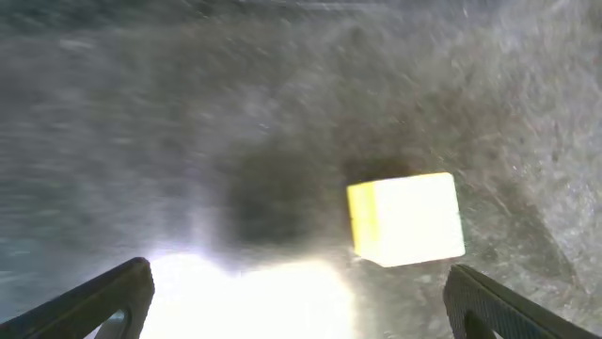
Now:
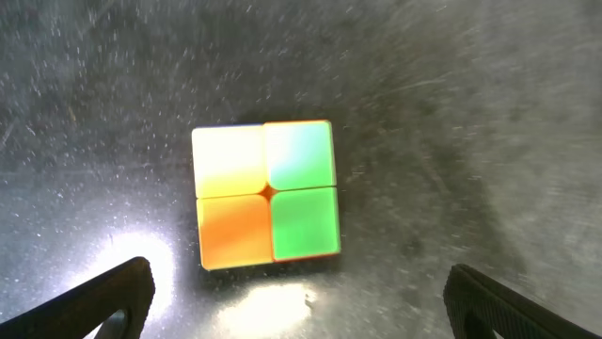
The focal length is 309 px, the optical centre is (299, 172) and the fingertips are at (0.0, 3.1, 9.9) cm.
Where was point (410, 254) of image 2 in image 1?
[488, 260]
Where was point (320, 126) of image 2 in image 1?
[446, 176]
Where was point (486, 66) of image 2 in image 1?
[532, 122]
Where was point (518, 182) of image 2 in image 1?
[562, 206]
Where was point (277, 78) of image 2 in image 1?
[390, 138]
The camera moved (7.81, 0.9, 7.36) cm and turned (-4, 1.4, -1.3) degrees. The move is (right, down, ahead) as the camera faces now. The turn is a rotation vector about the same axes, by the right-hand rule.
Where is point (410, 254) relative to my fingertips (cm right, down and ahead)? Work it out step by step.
Match in image 1: (488, 260)
Lens distortion: small
Without the rotation = (488, 260) rotated by (4, -1.4, 1.3) degrees = (473, 240)
Disparity in x = 473 - 410 = 63 px
Pixels from centre = 473 - 299 = 174 px
Depth = (focal length * move right - pixels from centre * move ahead) / disparity = (309 * 7.81 - 174 * 7.36) / 63 = (2413.29 - 1280.64) / 63 = 1132.65 / 63 = 18.0 cm
Right of the camera = (x - centre x) * depth / focal length = (410 - 299) * 18.0 / 309 = 6.5 cm
Down from the camera = (y - centre y) * depth / focal length = (254 - 172) * 18.0 / 309 = 4.8 cm
From the fingertips = (right, down, depth) - fingertips = (6.5, 4.8, 18.0) - (0.0, 3.1, 9.9) = (6.5, 1.7, 8.1) cm
Is that point where the fingertips would close? no
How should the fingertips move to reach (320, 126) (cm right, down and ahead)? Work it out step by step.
Match in image 1: (446, 176)
Lens distortion: small
Without the rotation = (446, 176) rotated by (4, -1.4, 1.3) degrees = (437, 158)
Disparity in x = 437 - 320 = 117 px
Pixels from centre = 437 - 299 = 138 px
Depth = (focal length * move right - pixels from centre * move ahead) / disparity = (309 * 7.81 - 138 * 7.36) / 117 = (2413.29 - 1015.68) / 117 = 1397.61 / 117 = 11.9 cm
Right of the camera = (x - centre x) * depth / focal length = (320 - 299) * 11.9 / 309 = 0.8 cm
Down from the camera = (y - centre y) * depth / focal length = (126 - 172) * 11.9 / 309 = -1.8 cm
From the fingertips = (right, down, depth) - fingertips = (0.8, -1.8, 11.9) - (0.0, 3.1, 9.9) = (0.8, -4.9, 2.0) cm
Is that point where the fingertips would close? no
